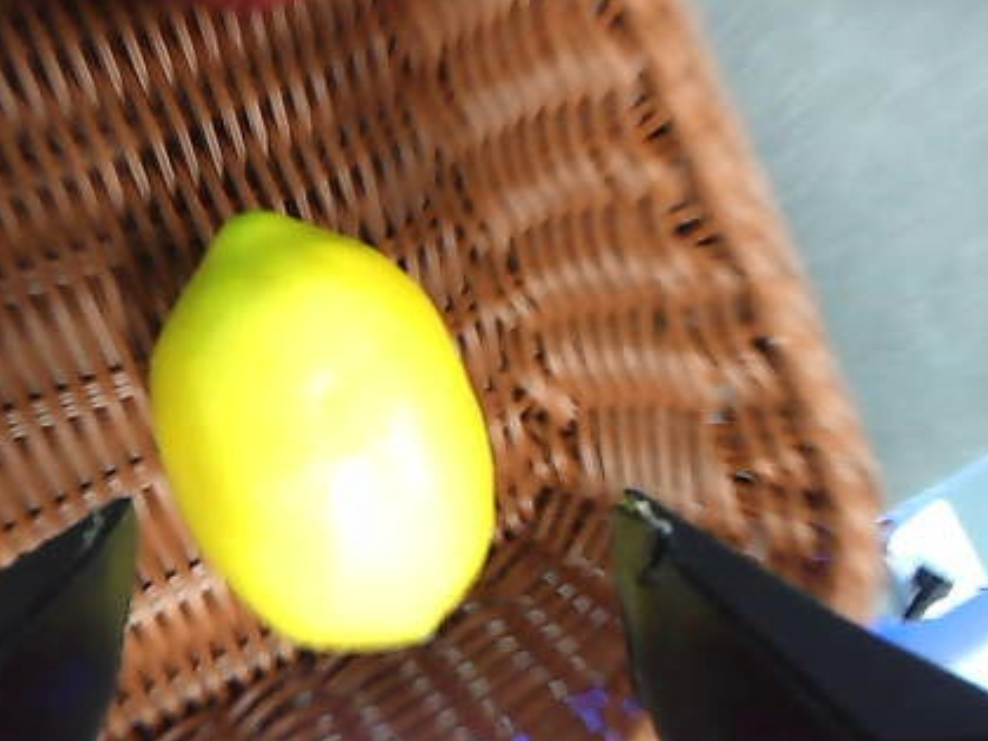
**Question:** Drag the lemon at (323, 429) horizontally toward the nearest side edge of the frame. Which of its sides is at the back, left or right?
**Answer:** right

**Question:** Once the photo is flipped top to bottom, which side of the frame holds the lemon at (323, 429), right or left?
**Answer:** left

